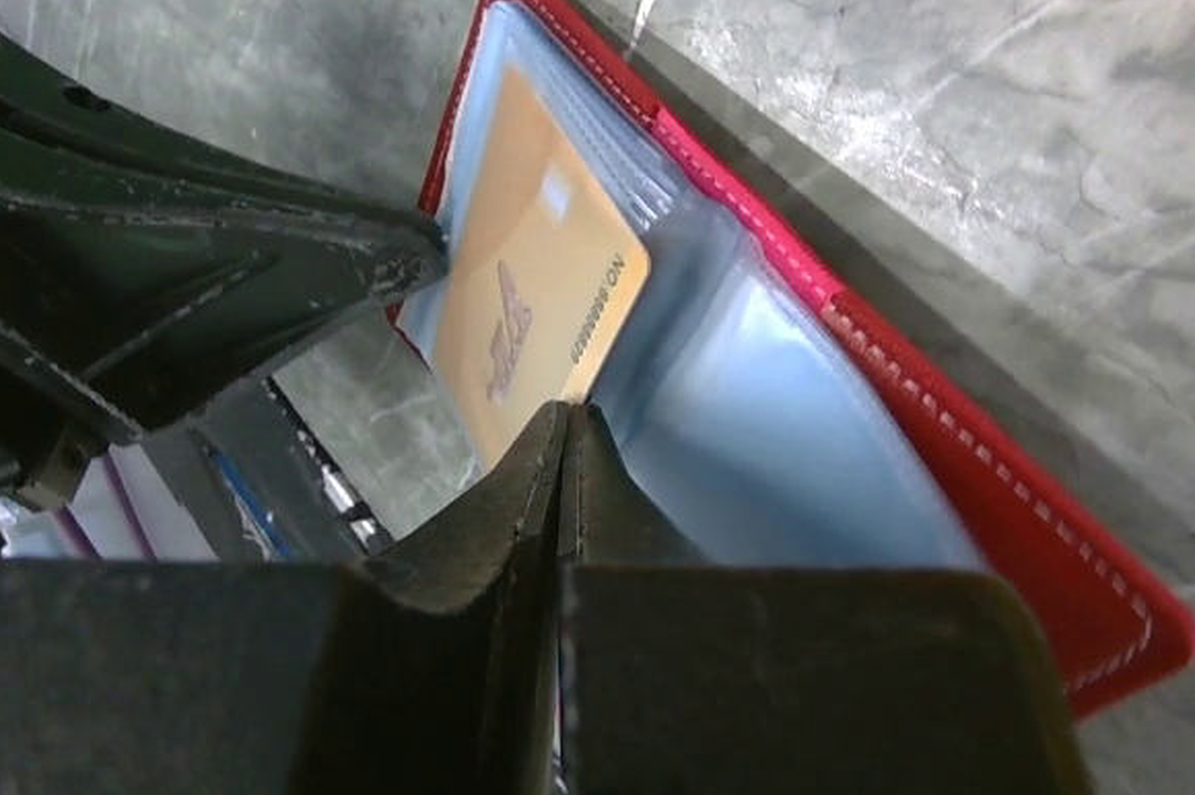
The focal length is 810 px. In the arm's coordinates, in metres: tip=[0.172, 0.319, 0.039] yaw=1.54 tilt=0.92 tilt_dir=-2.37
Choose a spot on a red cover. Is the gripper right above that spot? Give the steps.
Red cover: pixel (1117, 629)
Spot straight below the gripper: (655, 387)
Error right in the image: about 0.087 m
Error up in the image: about -0.005 m
Image right, in the arm's axes = (cos(yaw), sin(yaw)) = (cos(1.54), sin(1.54)) = (0.031, 1.000)
Image up, in the arm's axes = (-sin(yaw), cos(yaw)) = (-1.000, 0.031)
Move = error right * image right + error up * image up = 0.087 * (0.031, 1.000) + (-0.005) * (-1.000, 0.031) = (0.008, 0.087) m
New position = tip + move = (0.172, 0.319) + (0.008, 0.087) = (0.180, 0.406) m
Distance to move = sqrt(0.008^2 + 0.087^2) = 0.087 m
Lined up (within 0.02 m)? 0.087 >= 0.02, so no
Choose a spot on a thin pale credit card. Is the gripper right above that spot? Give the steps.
Thin pale credit card: pixel (551, 264)
Spot straight below the gripper: (655, 387)
Error right in the image: about -0.011 m
Error up in the image: about 0.027 m
Image right, in the arm's axes = (cos(yaw), sin(yaw)) = (cos(1.54), sin(1.54)) = (0.031, 1.000)
Image up, in the arm's axes = (-sin(yaw), cos(yaw)) = (-1.000, 0.031)
Move = error right * image right + error up * image up = -0.011 * (0.031, 1.000) + 0.027 * (-1.000, 0.031) = (-0.027, -0.010) m
New position = tip + move = (0.172, 0.319) + (-0.027, -0.010) = (0.145, 0.309) m
Distance to move = sqrt((-0.027)^2 + (-0.010)^2) = 0.029 m
Lined up (within 0.02 m)? 0.029 >= 0.02, so no
